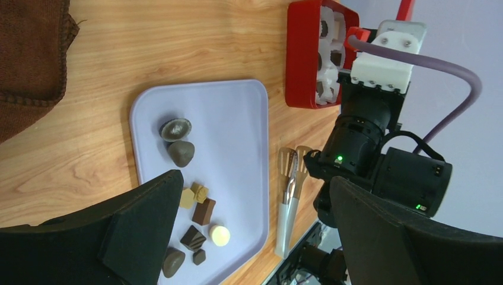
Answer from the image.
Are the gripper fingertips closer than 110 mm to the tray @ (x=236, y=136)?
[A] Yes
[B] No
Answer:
[B] No
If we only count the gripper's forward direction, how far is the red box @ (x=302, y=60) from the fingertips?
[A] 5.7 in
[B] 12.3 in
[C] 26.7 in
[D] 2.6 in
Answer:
[B] 12.3 in
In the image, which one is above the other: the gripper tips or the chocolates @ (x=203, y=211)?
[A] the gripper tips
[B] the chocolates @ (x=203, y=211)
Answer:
[A] the gripper tips
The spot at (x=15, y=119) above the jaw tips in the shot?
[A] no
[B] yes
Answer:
[B] yes
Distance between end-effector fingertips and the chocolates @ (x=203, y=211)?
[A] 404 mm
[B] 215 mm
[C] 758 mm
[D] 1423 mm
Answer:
[B] 215 mm
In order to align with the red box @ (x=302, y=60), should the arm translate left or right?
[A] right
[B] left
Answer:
[A] right
